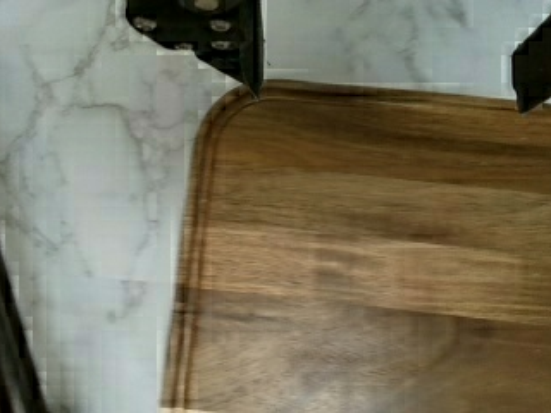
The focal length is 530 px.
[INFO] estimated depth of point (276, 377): 33.0 cm
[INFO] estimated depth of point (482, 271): 34.4 cm
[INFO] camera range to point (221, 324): 33.6 cm
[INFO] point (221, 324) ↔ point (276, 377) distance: 4.7 cm
